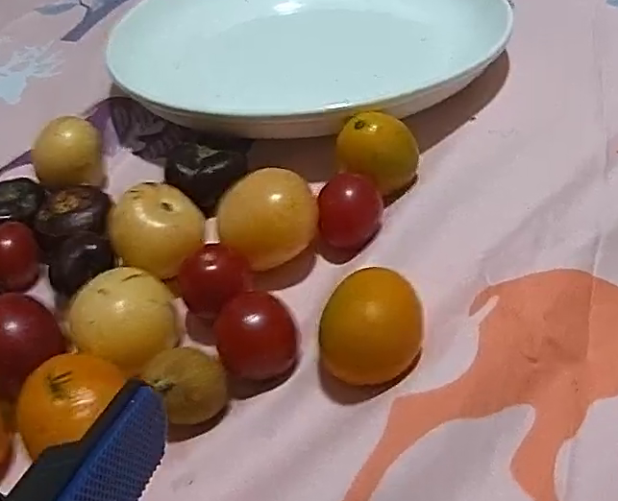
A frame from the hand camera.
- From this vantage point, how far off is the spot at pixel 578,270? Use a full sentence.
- The scene depth at the spot at pixel 578,270 is 21.0 centimeters.
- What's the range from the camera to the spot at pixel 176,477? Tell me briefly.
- The depth of the spot at pixel 176,477 is 18.2 centimeters.
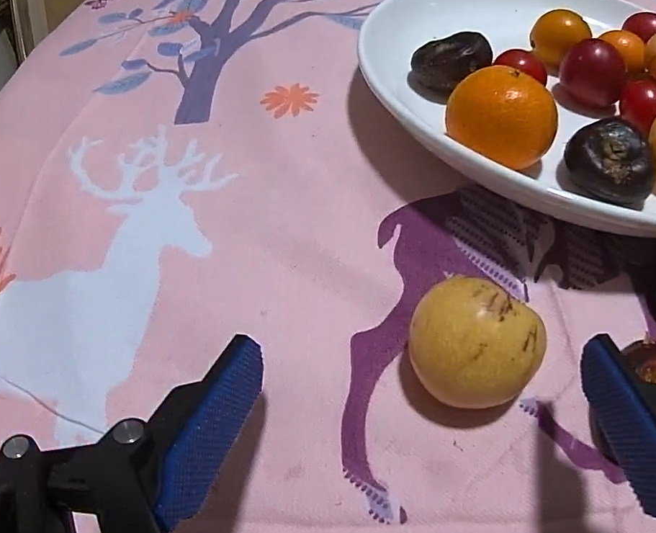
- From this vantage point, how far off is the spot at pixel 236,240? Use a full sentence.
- The scene depth at the spot at pixel 236,240 is 18.6 centimeters.
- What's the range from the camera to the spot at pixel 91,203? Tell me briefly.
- The depth of the spot at pixel 91,203 is 20.3 centimeters.
